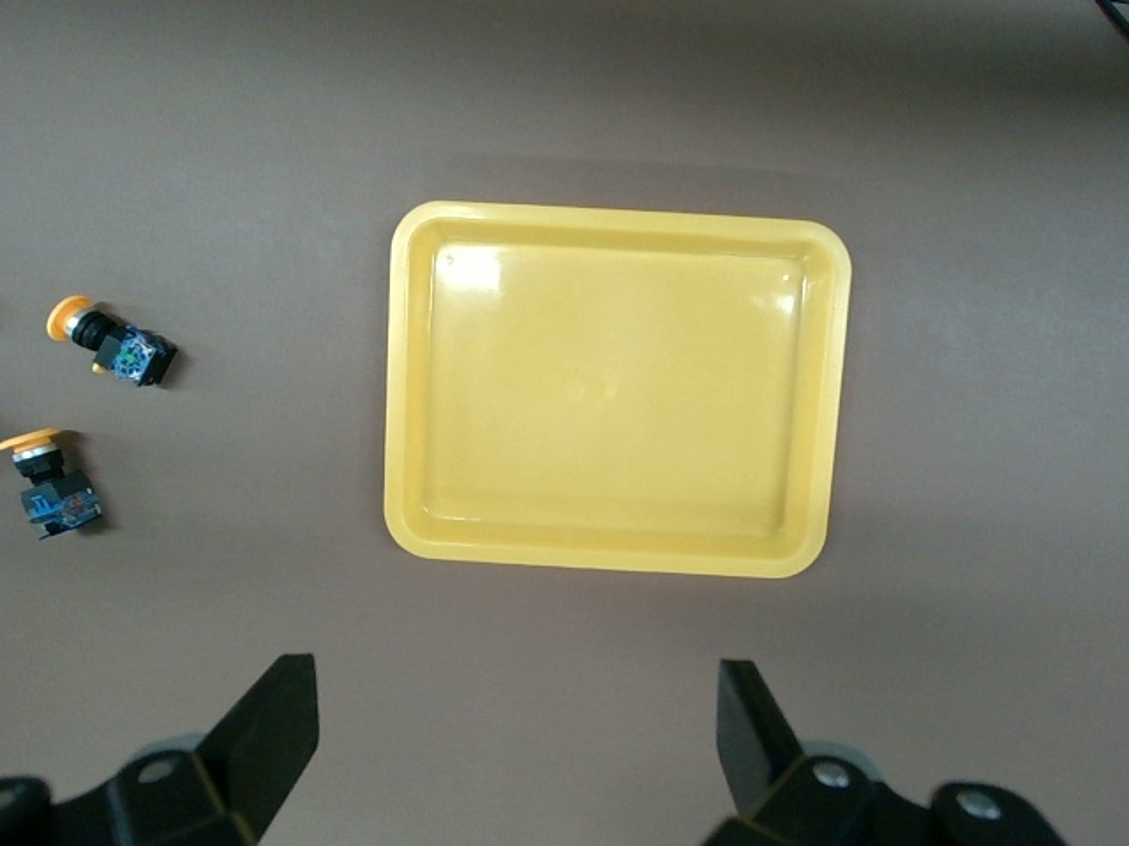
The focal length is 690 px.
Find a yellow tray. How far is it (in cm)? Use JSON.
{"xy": [613, 379], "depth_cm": 53.0}
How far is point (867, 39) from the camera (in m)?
0.499
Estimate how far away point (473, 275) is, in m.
0.523
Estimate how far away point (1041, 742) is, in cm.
55.3
